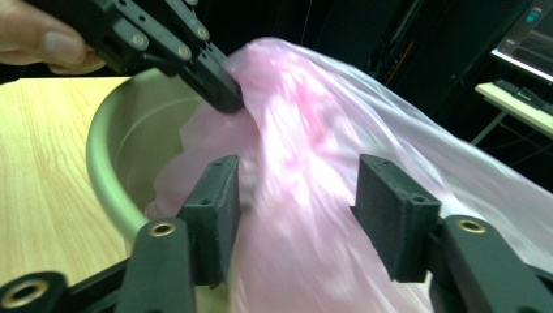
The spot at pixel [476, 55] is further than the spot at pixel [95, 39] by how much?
1.17 meters
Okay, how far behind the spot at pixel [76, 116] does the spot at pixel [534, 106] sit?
0.81 meters
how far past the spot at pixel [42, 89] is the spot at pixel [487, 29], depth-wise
0.87 meters
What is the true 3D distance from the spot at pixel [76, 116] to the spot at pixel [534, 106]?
1.66 meters
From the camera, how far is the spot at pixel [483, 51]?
1.30 meters
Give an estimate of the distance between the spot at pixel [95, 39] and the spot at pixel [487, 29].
1.68 meters
